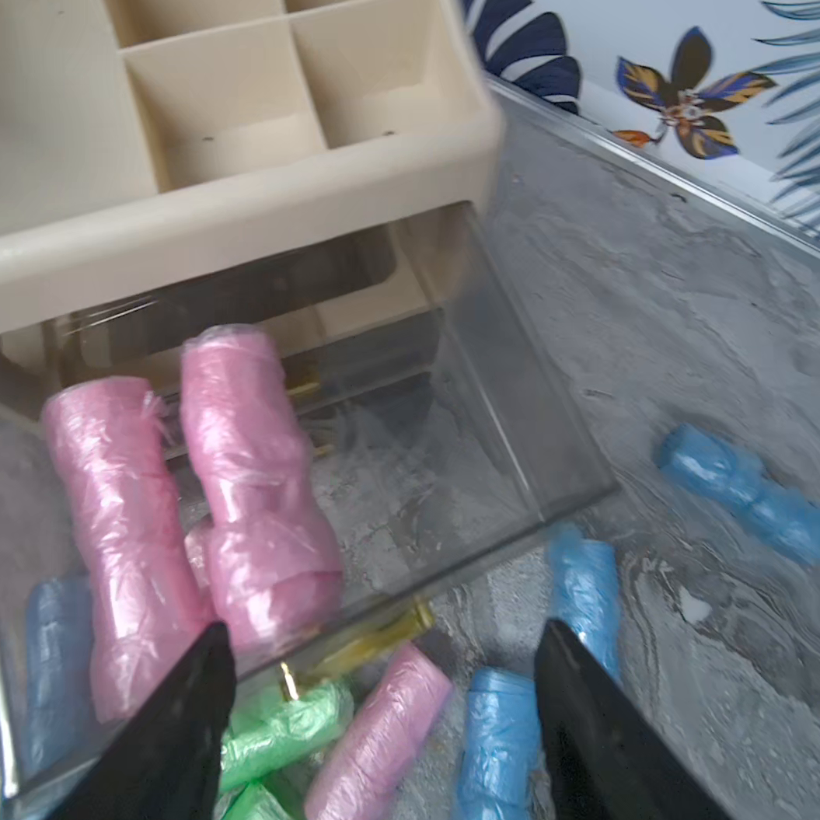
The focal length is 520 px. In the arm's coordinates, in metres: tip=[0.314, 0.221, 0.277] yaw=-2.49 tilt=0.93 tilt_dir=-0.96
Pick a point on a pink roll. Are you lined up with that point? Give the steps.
Pink roll: at (353, 790)
Going straight down, the gripper lands at: (379, 648)
Error right in the image: about -0.006 m
Error up in the image: about -0.066 m
Image right, in the arm's axes = (cos(yaw), sin(yaw)) = (cos(-2.49), sin(-2.49)) = (-0.795, -0.606)
Image up, in the arm's axes = (-sin(yaw), cos(yaw)) = (0.606, -0.795)
Move = error right * image right + error up * image up = -0.006 * (-0.795, -0.606) + (-0.066) * (0.606, -0.795) = (-0.035, 0.056) m
Goal = tip + move = (0.314, 0.221) + (-0.035, 0.056) = (0.279, 0.277) m
Length of the move = sqrt((-0.035)^2 + 0.056^2) = 0.066 m
Lined up (within 0.02 m)? 0.066 >= 0.02, so no
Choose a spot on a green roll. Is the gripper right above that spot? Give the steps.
Green roll: at (301, 726)
Going straight down, the gripper lands at: (379, 648)
Error right in the image: about -0.036 m
Error up in the image: about -0.038 m
Image right, in the arm's axes = (cos(yaw), sin(yaw)) = (cos(-2.49), sin(-2.49)) = (-0.795, -0.606)
Image up, in the arm's axes = (-sin(yaw), cos(yaw)) = (0.606, -0.795)
Move = error right * image right + error up * image up = -0.036 * (-0.795, -0.606) + (-0.038) * (0.606, -0.795) = (0.006, 0.052) m
Goal = tip + move = (0.314, 0.221) + (0.006, 0.052) = (0.320, 0.273) m
Length of the move = sqrt(0.006^2 + 0.052^2) = 0.052 m
Lined up (within 0.02 m)? 0.052 >= 0.02, so no
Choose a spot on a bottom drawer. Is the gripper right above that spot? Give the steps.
Bottom drawer: at (456, 457)
Going straight down, the gripper lands at: (379, 648)
Error right in the image: about 0.062 m
Error up in the image: about 0.115 m
Image right, in the arm's axes = (cos(yaw), sin(yaw)) = (cos(-2.49), sin(-2.49)) = (-0.795, -0.606)
Image up, in the arm's axes = (-sin(yaw), cos(yaw)) = (0.606, -0.795)
Move = error right * image right + error up * image up = 0.062 * (-0.795, -0.606) + 0.115 * (0.606, -0.795) = (0.020, -0.129) m
Goal = tip + move = (0.314, 0.221) + (0.020, -0.129) = (0.334, 0.092) m
Length of the move = sqrt(0.020^2 + (-0.129)^2) = 0.131 m
Lined up (within 0.02 m)? 0.131 >= 0.02, so no
